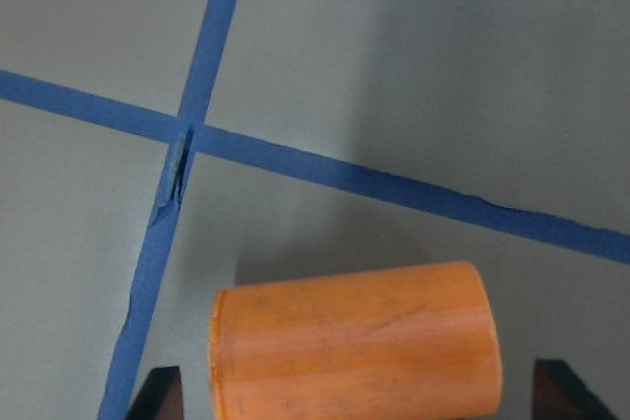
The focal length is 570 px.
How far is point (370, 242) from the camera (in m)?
0.202
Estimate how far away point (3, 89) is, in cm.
20.7
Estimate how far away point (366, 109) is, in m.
0.202
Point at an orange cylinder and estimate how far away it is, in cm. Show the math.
Location: (385, 347)
Edges: (210, 366), (496, 335)
Apparent span = √((496 − 210)² + (366 − 335)²) = 288 px
True span ≈ 8.1 cm
Depth = focal length × true span / apparent span = 570 × 8.1 / 288 = 16.0 cm
